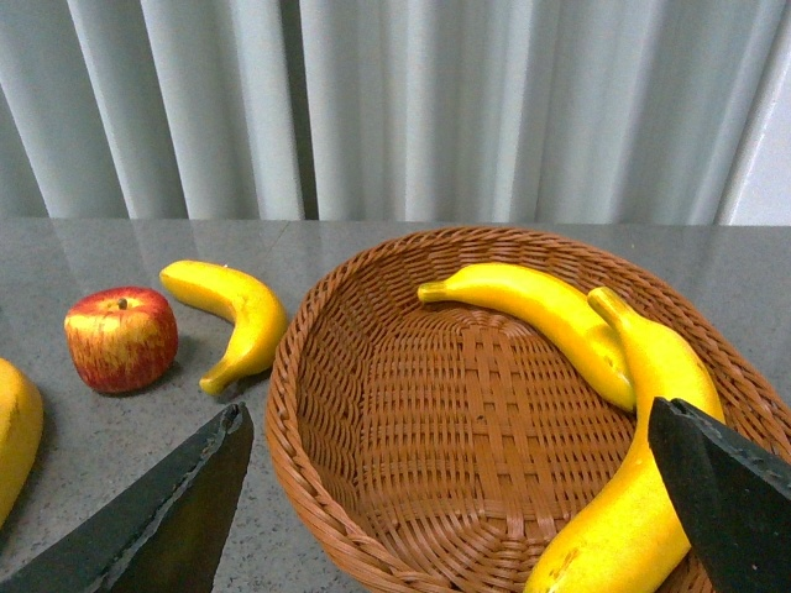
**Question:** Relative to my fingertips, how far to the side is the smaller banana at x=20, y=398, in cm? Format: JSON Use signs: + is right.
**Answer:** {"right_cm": -23}

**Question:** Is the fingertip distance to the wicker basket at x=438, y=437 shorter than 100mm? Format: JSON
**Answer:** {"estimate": false}

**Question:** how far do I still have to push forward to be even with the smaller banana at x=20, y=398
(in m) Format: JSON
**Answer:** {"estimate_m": 0.14}

